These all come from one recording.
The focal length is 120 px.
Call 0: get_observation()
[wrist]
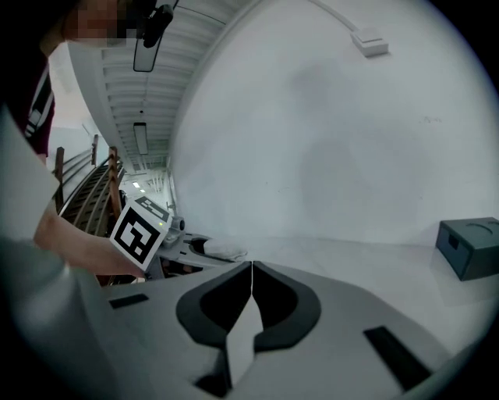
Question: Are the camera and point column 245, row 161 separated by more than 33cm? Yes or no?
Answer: yes

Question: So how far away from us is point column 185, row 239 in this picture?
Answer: Roughly 17.8cm.

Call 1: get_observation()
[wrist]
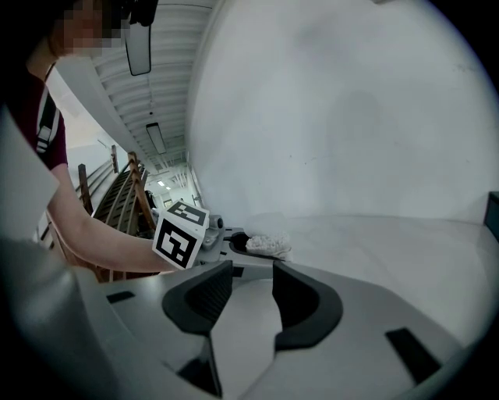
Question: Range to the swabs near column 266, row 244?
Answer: It's about 16.8cm away.

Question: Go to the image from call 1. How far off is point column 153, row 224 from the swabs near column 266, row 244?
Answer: Around 265.2cm, point to point.

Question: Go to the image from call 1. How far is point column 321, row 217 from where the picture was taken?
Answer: The depth is 34.8cm.

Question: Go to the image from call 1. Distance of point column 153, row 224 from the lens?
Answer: That's 191.4cm.

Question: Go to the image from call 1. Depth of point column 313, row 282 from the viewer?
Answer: It's 6.2cm away.

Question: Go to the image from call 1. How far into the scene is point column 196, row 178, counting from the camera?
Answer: Somewhere near 240.1cm.

